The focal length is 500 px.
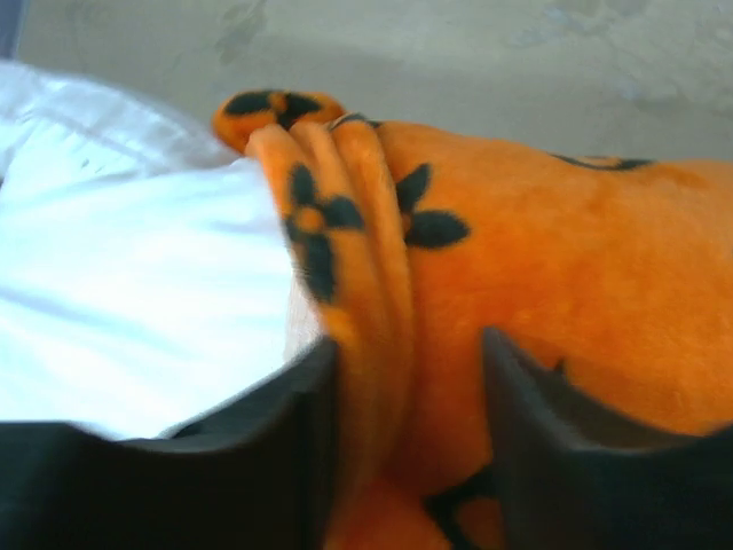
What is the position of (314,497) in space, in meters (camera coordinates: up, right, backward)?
(-0.045, -0.010, -0.100)

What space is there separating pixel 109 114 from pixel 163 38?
0.287 metres

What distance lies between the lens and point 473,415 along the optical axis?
14.4 centimetres

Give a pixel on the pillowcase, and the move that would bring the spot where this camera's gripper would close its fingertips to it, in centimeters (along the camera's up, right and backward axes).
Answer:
[635,264], offset (2.1, 7.1, -0.2)

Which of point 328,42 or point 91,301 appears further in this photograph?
point 328,42

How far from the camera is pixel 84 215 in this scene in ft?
0.756

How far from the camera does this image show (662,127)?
12.41 inches

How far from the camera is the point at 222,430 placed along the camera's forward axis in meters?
0.074

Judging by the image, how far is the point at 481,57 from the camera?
0.367 meters

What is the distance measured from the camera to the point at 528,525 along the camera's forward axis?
8.3 cm

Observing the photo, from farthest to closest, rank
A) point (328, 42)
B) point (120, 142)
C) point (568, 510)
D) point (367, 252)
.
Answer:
point (328, 42) → point (120, 142) → point (367, 252) → point (568, 510)

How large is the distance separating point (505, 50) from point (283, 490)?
36.2cm

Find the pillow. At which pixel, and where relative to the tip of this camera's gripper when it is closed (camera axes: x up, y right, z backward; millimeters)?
(97, 288), offset (12, -122, -63)

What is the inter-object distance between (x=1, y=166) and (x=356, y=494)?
0.256 meters

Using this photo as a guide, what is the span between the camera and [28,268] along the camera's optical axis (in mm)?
230

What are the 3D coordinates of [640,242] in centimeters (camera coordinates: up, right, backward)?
(1.1, 9.0, -15.4)

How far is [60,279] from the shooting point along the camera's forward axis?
221 millimetres

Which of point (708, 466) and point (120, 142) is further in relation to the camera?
point (120, 142)

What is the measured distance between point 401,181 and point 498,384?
3.46 inches
